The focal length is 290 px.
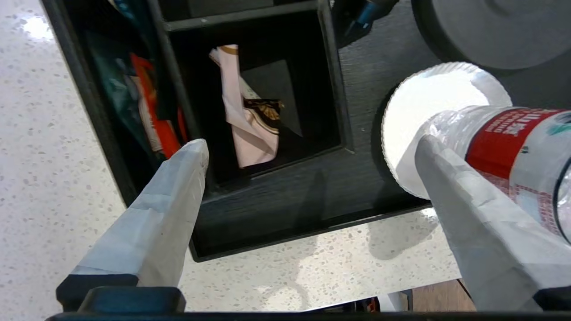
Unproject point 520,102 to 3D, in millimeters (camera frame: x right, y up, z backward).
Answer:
(194, 49, -236)

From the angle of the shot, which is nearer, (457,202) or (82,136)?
(457,202)

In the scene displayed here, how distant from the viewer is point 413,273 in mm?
271

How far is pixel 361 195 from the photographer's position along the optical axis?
24.2 cm

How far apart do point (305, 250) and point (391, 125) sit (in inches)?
5.03

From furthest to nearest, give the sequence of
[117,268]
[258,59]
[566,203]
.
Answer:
[258,59], [566,203], [117,268]

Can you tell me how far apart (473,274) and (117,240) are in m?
0.10

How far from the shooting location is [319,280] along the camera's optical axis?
262 mm

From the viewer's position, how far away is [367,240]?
0.846 ft

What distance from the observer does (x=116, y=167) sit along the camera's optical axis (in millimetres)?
129

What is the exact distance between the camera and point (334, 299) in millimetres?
269

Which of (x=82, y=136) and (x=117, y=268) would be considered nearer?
(x=117, y=268)

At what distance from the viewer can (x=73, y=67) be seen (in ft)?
0.38

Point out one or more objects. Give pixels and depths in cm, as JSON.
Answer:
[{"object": "pale pink sachet", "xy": [250, 134], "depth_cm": 14.7}]

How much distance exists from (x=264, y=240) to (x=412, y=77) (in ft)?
0.55

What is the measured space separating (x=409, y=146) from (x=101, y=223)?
0.26 m

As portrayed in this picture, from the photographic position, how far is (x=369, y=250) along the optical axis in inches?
10.25

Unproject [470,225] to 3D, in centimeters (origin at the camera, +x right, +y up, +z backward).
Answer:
(5.7, -1.9, -8.8)
